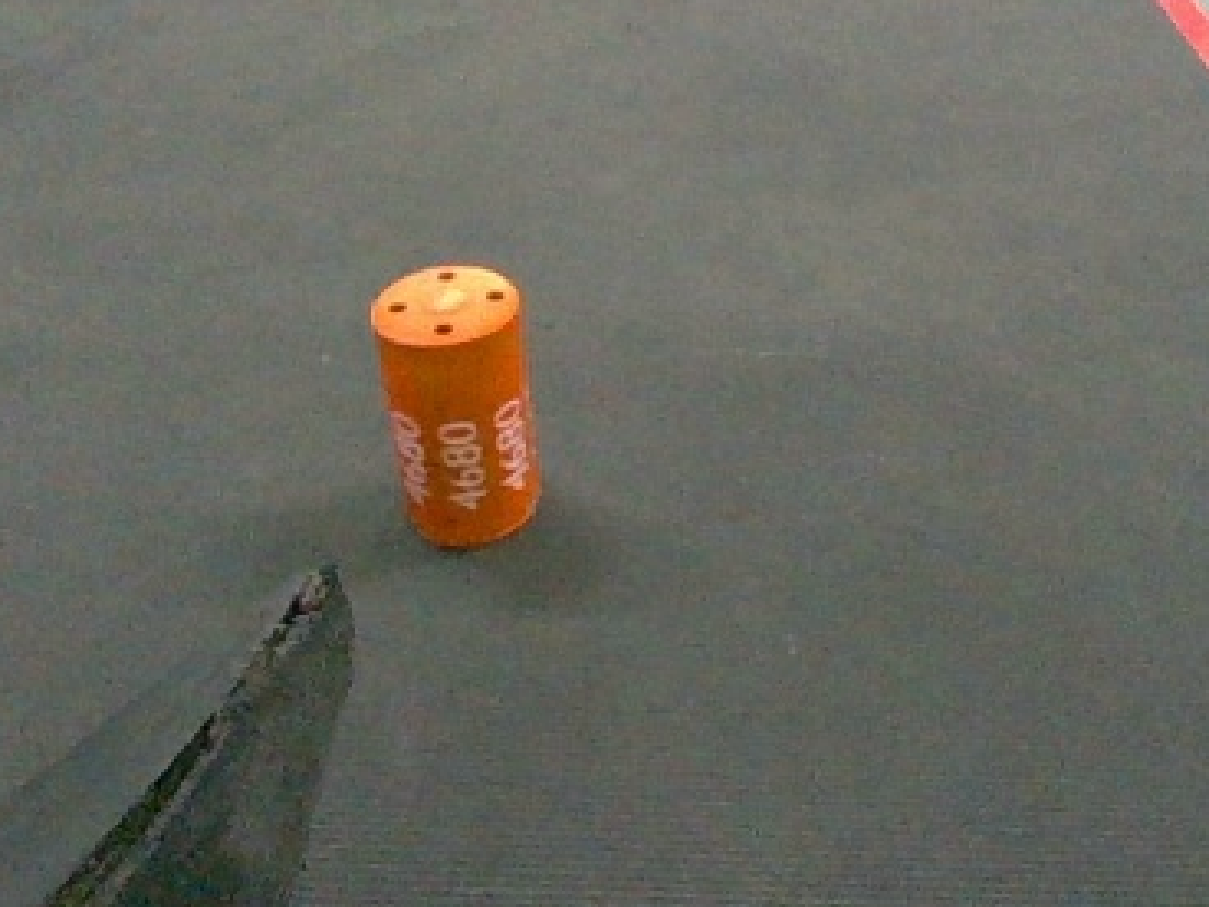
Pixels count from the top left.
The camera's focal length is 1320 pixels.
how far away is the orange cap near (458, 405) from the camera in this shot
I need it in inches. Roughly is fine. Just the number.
15
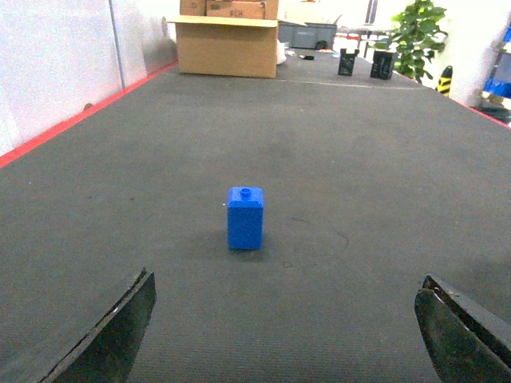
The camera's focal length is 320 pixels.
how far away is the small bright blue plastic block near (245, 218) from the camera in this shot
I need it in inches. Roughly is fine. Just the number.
16
